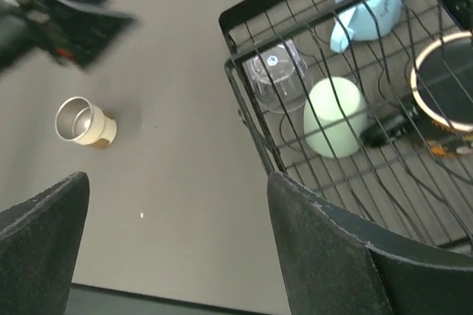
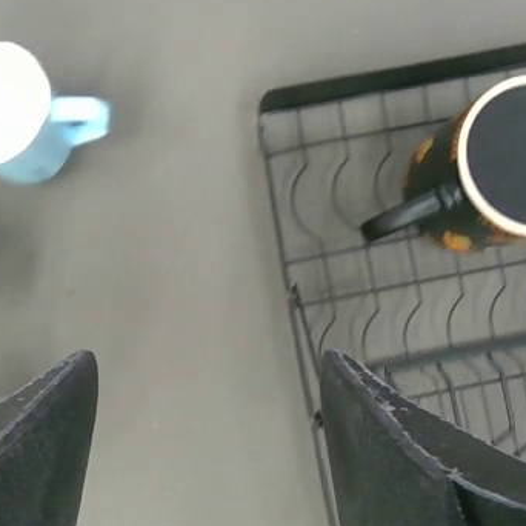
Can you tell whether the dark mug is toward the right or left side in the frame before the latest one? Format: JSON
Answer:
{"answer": "right"}
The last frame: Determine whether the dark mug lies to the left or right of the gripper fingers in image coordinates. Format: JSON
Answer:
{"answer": "right"}
